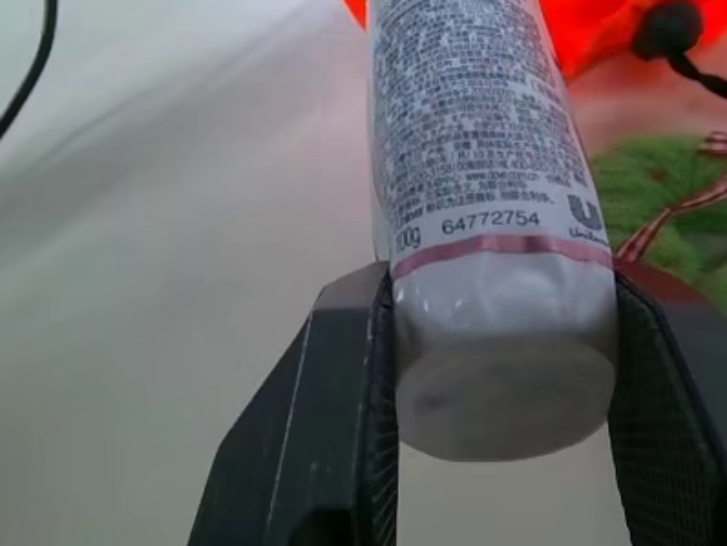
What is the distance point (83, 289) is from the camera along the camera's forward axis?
25.2cm

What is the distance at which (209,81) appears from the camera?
12.98 inches

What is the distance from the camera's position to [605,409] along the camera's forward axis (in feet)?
0.281

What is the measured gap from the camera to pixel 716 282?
0.146 metres

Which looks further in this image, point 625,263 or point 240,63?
point 240,63

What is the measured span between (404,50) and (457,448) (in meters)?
0.061

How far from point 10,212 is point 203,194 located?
94 millimetres

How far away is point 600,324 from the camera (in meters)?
0.078

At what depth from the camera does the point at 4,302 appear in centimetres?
26.3

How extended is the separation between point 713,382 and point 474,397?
2.9 centimetres

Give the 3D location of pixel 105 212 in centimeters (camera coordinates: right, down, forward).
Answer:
(-9.7, -2.3, 28.1)

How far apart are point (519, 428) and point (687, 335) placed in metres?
0.027

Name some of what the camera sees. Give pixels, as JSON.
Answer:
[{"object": "thin black cord", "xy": [700, 75]}]

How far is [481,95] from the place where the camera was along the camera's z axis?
3.79 inches

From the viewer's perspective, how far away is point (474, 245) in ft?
0.266

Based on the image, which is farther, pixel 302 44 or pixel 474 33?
pixel 302 44

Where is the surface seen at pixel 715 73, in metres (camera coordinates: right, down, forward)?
(0.106, -0.060, 0.206)
